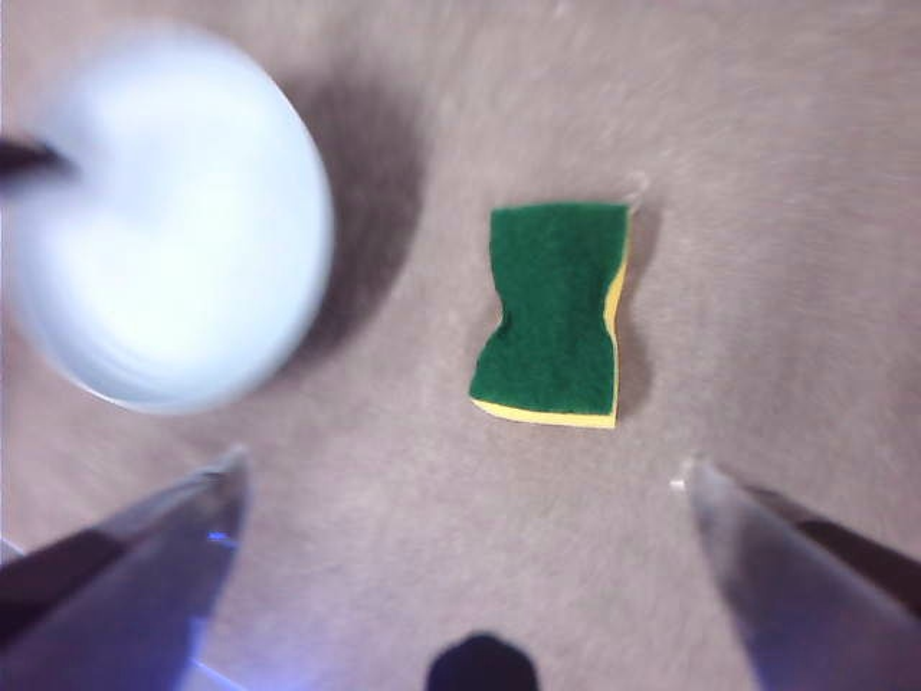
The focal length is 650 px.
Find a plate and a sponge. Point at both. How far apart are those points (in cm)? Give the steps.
Plate: pixel (159, 216), depth ~ 42.6 cm
Sponge: pixel (554, 313), depth ~ 29.8 cm
Difference across the image ~ 25.2 cm
Depth difference = 42.6 - 29.8 = 12.8 cm
Distance = sqrt(difference across the image**2 + depth difference**2) = sqrt(25.2**2 + 12.8**2) = 28.3 cm
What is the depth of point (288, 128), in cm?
40.3
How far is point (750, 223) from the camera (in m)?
0.306
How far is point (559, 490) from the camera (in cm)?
30.8
